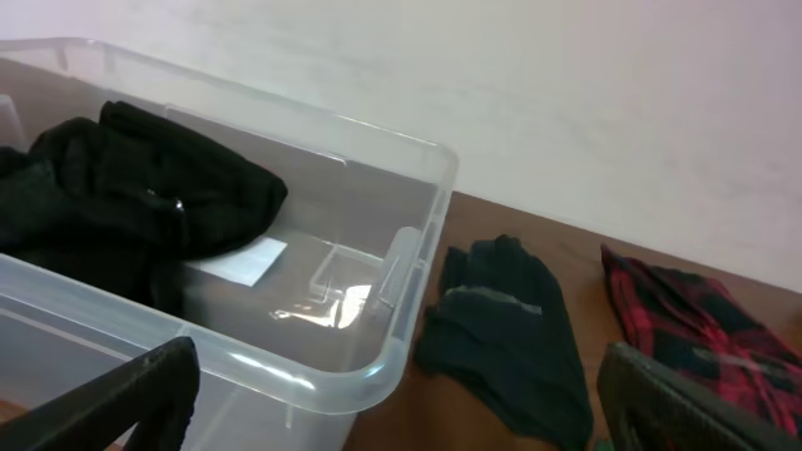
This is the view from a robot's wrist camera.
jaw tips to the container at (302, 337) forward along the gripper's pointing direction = 17.1 centimeters
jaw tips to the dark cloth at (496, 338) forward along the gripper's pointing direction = 17.7 centimeters
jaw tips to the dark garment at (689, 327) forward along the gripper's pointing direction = 24.0 centimeters
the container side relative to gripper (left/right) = Left
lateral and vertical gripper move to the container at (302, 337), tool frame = 7.3 centimeters left and 13.4 centimeters down
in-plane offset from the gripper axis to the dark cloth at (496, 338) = 7.6 centimeters right and 14.0 centimeters down
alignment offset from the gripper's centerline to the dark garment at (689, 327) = 27.8 centimeters right and 17.9 centimeters down
